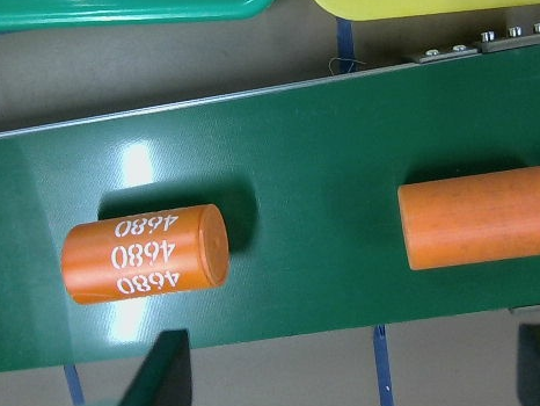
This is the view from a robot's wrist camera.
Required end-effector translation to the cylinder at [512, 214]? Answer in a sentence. You'd move 9.1 centimeters right, 1.3 centimeters up and 11.5 centimeters forward.
